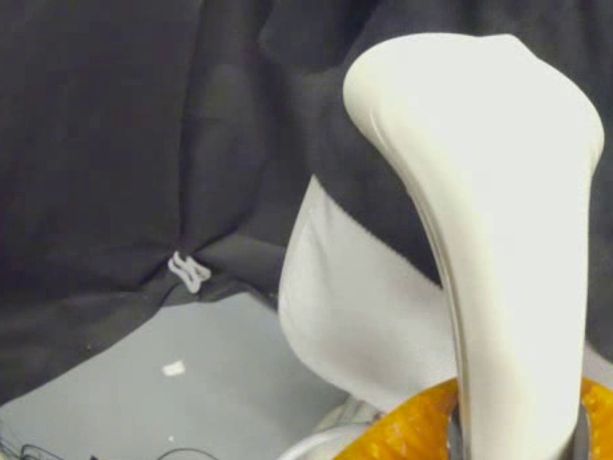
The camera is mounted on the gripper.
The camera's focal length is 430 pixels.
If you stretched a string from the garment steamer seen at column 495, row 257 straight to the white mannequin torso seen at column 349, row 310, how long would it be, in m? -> About 0.156 m.
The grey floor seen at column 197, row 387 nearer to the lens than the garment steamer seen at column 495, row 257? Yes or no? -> No.
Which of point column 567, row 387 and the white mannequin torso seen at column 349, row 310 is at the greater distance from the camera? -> The white mannequin torso seen at column 349, row 310.
